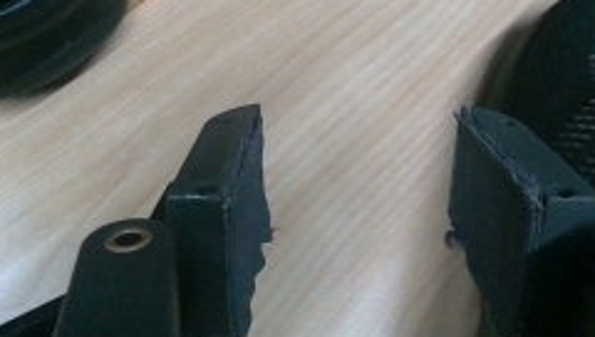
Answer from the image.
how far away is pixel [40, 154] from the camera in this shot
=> 218 mm
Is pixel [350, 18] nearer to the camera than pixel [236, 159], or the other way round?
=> pixel [236, 159]
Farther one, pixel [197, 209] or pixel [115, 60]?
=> pixel [115, 60]
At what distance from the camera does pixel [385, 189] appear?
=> 225 mm
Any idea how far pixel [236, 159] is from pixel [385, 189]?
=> 147 mm
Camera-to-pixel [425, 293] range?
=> 212 mm
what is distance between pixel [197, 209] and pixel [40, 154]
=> 168 mm
